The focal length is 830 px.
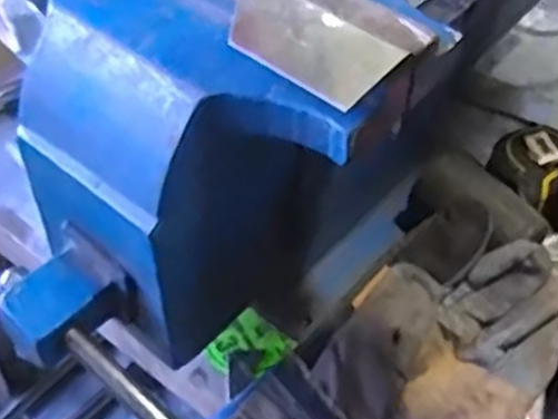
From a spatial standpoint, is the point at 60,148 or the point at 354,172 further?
the point at 354,172

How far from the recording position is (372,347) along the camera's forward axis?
1.847 feet

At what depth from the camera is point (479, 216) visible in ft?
1.862

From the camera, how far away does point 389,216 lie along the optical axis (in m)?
0.665

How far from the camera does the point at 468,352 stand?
1.907 ft

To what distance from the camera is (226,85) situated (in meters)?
0.409

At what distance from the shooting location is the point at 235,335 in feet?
1.975

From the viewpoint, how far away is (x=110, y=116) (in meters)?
0.440

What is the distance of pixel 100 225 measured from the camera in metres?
0.474

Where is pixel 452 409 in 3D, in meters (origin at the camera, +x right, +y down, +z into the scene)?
(0.115, 0.132, 0.557)

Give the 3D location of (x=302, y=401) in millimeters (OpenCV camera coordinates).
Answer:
(15, 122, 539)

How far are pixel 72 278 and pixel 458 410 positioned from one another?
263 mm

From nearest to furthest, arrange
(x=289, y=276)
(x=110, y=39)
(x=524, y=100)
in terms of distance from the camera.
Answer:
1. (x=110, y=39)
2. (x=289, y=276)
3. (x=524, y=100)

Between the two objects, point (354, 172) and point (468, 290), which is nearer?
point (468, 290)

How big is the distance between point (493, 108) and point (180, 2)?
434mm

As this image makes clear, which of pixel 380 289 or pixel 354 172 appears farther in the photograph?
pixel 354 172

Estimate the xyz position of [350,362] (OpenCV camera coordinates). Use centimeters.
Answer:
(4.7, 10.0, 55.5)

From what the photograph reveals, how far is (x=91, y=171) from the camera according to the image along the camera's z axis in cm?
45.1

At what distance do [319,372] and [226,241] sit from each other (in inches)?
4.23

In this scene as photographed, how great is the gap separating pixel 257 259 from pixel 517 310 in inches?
7.28

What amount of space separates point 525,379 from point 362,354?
111 mm

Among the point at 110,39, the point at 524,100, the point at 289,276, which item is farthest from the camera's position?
the point at 524,100

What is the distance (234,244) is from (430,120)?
24.6 centimetres
